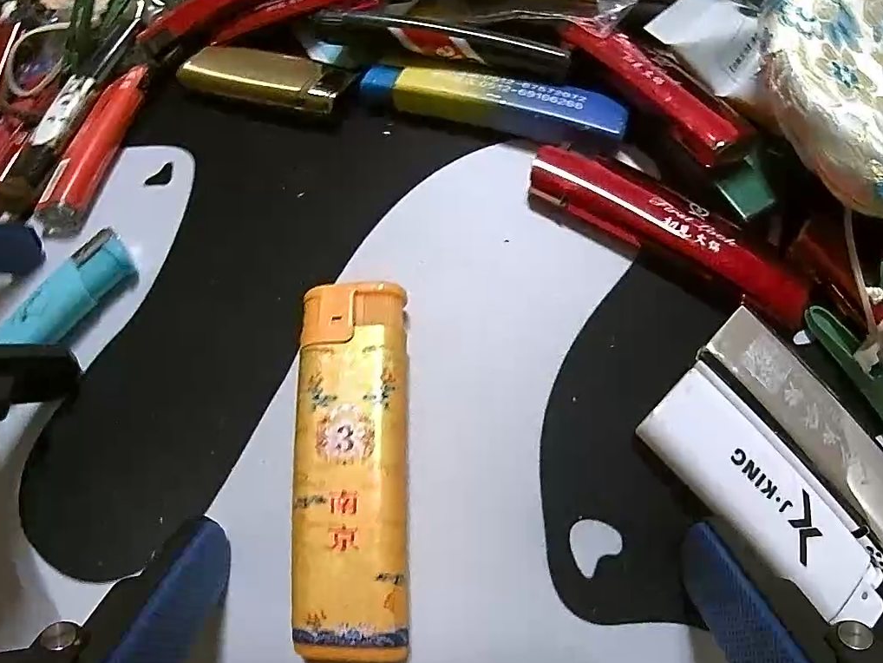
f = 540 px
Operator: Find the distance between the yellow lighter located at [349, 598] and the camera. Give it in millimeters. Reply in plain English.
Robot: Looks like 96 millimetres.
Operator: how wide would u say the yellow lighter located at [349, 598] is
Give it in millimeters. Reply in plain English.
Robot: Just about 23 millimetres.
